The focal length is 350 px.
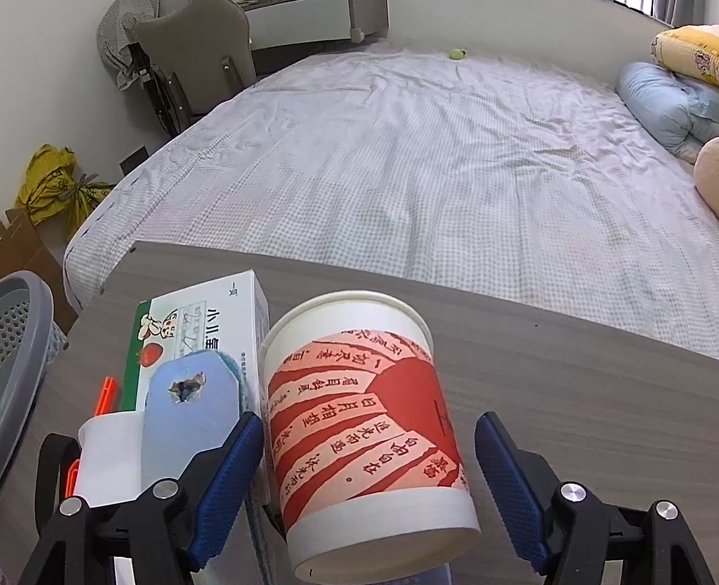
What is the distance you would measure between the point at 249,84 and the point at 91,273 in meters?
0.895

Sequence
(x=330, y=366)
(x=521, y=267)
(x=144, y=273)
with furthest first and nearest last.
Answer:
(x=521, y=267)
(x=144, y=273)
(x=330, y=366)

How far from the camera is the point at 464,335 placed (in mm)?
186

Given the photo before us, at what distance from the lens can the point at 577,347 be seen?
17.4 cm

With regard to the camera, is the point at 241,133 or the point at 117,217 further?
the point at 241,133

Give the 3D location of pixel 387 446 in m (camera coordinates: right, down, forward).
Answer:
(0.007, 0.037, 0.078)

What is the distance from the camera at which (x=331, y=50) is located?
111.7 cm

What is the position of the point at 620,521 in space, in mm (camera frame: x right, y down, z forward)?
(65, 54, 55)

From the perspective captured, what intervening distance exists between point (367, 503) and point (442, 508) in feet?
0.059

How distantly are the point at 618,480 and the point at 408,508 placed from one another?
0.138 m

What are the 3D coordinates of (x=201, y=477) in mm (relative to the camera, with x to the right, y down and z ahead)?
(-41, 46, 75)

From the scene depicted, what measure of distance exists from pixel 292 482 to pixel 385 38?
1664 millimetres

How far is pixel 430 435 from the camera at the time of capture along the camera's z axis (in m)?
0.085

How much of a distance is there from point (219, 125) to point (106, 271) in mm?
437

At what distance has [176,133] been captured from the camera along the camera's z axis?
130.8 centimetres

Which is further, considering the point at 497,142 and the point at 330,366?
the point at 497,142

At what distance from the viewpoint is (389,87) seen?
754 millimetres

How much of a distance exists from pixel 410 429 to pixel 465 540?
35mm

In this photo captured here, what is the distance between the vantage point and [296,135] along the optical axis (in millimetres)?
590

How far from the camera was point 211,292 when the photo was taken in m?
0.183

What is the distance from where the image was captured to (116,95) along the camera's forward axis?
3.617 ft

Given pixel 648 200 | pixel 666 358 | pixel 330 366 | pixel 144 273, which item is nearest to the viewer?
pixel 330 366
